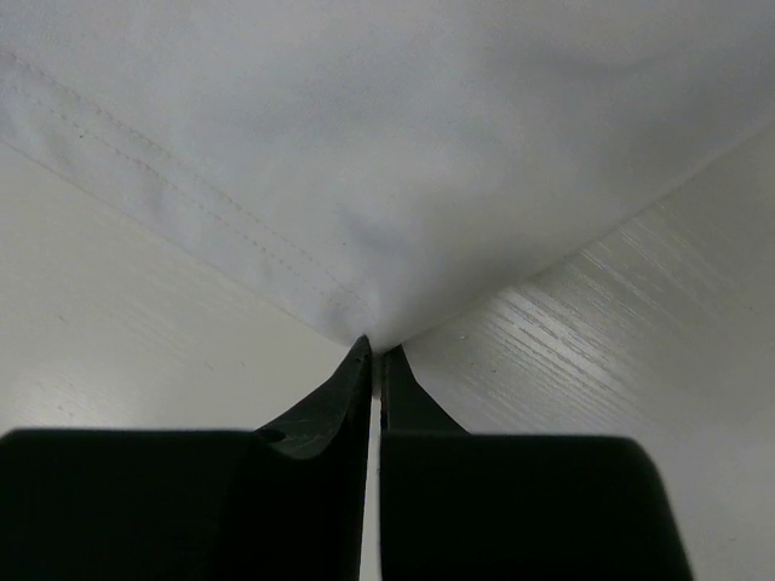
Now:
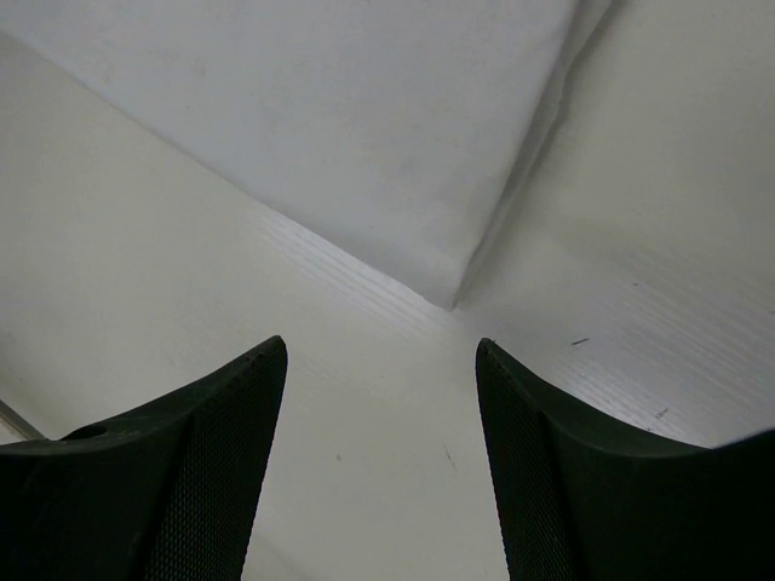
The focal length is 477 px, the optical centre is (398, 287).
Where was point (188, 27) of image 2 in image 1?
out of view
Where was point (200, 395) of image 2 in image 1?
on the gripper
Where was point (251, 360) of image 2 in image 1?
on the gripper
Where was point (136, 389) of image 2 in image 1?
out of view
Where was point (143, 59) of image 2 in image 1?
out of view
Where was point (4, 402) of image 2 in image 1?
out of view
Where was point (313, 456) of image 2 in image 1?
hidden
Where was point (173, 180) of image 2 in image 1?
out of view
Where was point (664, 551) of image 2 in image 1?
on the gripper
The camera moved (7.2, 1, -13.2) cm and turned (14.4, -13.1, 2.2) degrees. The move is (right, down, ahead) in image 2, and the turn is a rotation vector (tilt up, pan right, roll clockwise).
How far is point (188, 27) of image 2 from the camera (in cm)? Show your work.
Same point in image 1: out of view, so can't triangulate
Depth ≈ 23.7 cm
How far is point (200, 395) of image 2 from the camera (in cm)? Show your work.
Same point in image 1: it moves with the camera, so can't triangulate
Depth ≈ 9.5 cm
